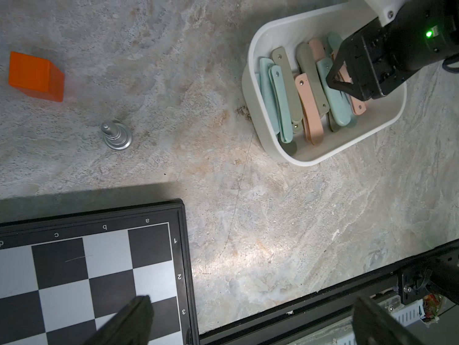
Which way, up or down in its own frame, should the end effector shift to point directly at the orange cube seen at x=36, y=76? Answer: Go up.
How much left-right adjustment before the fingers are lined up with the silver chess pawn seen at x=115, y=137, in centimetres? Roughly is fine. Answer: Maybe 14 centimetres left.
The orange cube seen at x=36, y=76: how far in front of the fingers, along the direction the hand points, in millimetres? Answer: Roughly 153 millimetres.
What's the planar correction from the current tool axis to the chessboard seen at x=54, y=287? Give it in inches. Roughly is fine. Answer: Move 7 inches left and 3 inches down.
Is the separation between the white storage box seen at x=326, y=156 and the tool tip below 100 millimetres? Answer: Nope.
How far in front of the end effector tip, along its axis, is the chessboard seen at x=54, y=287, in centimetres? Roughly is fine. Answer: Still 7 centimetres.
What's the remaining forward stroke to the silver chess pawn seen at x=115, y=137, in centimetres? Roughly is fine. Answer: Estimated 15 centimetres.
